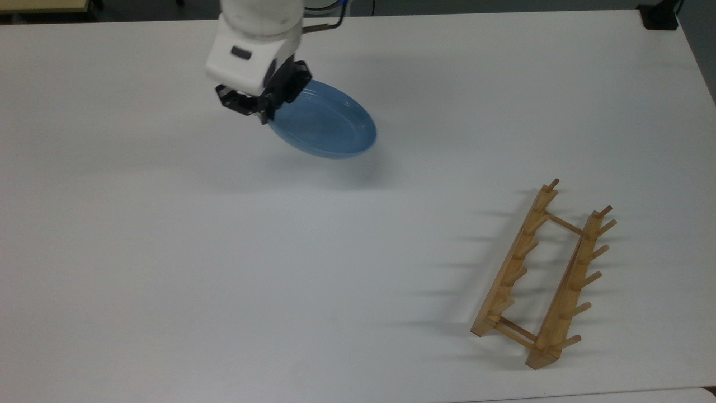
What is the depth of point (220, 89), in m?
0.648
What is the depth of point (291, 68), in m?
0.615
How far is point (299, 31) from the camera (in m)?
0.557
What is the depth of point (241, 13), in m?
0.500
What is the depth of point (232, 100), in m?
0.652
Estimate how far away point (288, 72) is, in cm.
61.4
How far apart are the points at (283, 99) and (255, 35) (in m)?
0.189
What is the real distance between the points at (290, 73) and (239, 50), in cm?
10.2
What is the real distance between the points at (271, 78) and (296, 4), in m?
0.110
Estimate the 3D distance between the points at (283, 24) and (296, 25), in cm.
2.1
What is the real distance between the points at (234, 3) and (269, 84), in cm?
13.3
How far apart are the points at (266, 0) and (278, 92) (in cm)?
19.9
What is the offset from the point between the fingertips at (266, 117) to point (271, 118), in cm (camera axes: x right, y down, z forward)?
0.9, 0.3, -1.1
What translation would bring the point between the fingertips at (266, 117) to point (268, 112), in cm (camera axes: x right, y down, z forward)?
0.5, -0.6, -1.2
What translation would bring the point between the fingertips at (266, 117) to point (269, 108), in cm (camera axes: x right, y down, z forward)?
0.9, -0.9, -2.6
